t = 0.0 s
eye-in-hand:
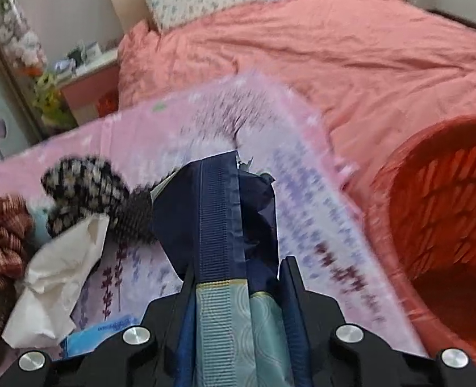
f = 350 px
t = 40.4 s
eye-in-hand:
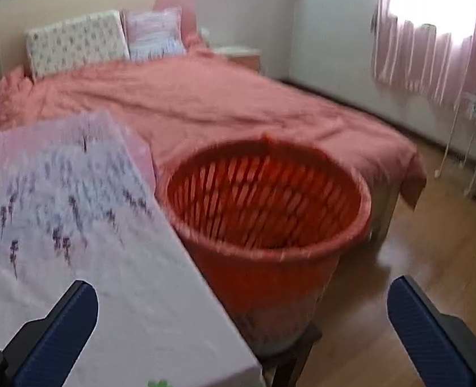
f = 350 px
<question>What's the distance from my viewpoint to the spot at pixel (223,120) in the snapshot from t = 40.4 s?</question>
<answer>around 121.8 cm</answer>
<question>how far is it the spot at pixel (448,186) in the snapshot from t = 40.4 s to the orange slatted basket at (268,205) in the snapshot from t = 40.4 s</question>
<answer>around 163.1 cm</answer>
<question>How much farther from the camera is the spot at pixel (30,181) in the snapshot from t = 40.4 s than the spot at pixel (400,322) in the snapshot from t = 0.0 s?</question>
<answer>22.2 cm</answer>
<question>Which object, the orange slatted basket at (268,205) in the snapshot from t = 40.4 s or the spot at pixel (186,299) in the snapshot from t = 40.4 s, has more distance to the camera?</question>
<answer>the orange slatted basket at (268,205) in the snapshot from t = 40.4 s</answer>
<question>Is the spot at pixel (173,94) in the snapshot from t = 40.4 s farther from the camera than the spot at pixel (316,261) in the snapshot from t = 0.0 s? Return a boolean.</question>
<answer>true</answer>
